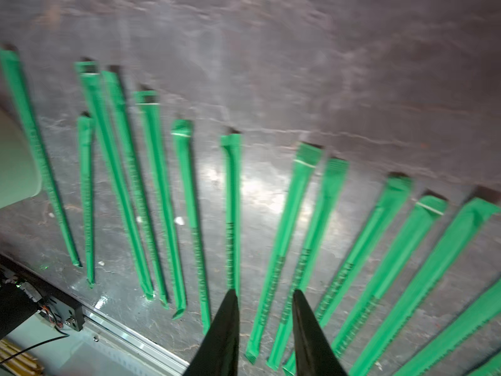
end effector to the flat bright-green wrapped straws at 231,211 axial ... 3.1 in
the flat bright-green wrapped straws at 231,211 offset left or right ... 1.1 in to the left
